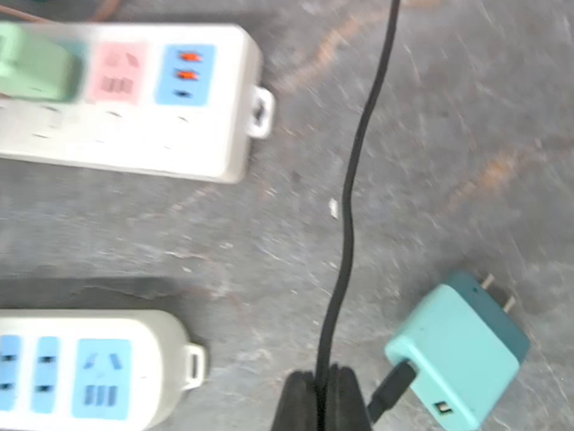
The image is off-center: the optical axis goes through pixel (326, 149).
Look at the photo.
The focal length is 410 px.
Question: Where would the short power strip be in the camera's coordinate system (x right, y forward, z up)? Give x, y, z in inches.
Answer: [-3.4, 7.8, -3.7]

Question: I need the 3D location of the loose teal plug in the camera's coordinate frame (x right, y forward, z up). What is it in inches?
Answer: [2.1, 6.2, -2.9]

